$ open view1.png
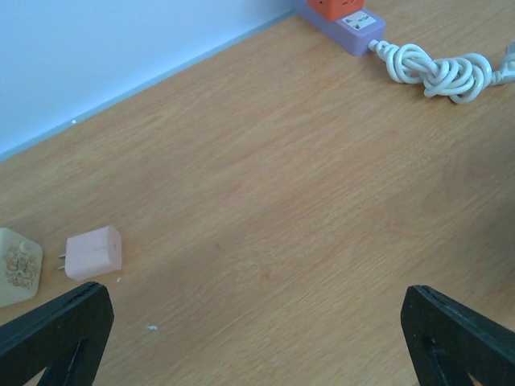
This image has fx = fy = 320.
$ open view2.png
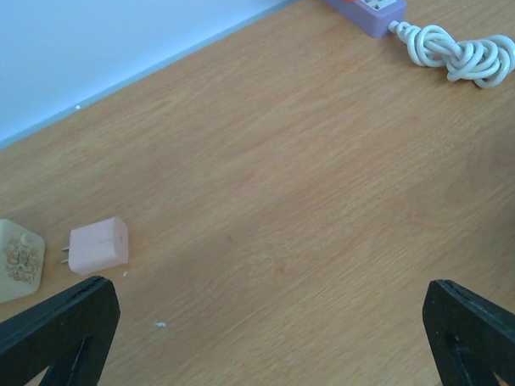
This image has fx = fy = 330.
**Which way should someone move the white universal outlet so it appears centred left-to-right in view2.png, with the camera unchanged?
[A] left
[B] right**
A

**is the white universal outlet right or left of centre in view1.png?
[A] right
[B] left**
A

